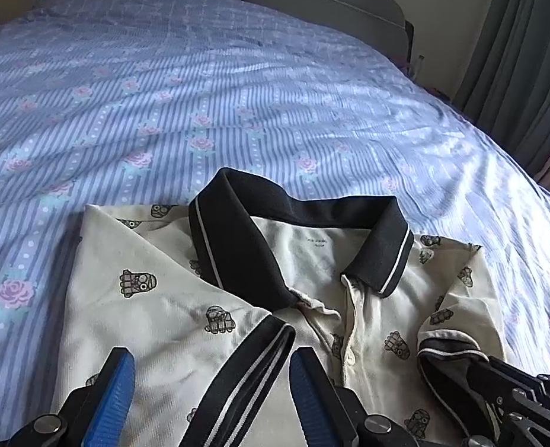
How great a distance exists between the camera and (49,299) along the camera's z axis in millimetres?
167

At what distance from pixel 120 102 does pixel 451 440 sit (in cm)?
42.7

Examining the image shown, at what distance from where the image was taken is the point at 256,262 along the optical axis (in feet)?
0.706

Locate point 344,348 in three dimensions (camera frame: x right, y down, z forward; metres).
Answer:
(0.042, 0.071, 0.202)

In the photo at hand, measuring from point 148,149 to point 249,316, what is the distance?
17.3cm

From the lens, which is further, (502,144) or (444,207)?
(502,144)

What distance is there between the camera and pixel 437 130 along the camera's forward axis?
0.756 metres

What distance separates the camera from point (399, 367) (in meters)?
0.211

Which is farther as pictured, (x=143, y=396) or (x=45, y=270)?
(x=45, y=270)

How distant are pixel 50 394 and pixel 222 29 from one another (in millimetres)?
1079

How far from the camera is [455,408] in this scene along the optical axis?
188mm

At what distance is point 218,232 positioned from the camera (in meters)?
0.226

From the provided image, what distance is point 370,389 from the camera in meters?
0.192

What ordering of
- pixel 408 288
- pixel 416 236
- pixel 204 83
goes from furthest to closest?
pixel 204 83
pixel 416 236
pixel 408 288

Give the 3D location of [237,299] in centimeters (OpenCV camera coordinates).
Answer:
(-2.1, 4.2, 20.2)

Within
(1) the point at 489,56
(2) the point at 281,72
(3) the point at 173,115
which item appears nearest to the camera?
(3) the point at 173,115

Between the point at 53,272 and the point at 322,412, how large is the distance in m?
0.172

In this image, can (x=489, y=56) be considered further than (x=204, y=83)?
Yes

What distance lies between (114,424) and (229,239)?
14.9 cm

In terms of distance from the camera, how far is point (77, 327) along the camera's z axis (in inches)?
6.02

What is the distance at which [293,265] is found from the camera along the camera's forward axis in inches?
9.62

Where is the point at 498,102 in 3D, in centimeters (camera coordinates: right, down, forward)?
(134.7, -73.5, 179.0)

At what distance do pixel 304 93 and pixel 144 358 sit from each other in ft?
1.657
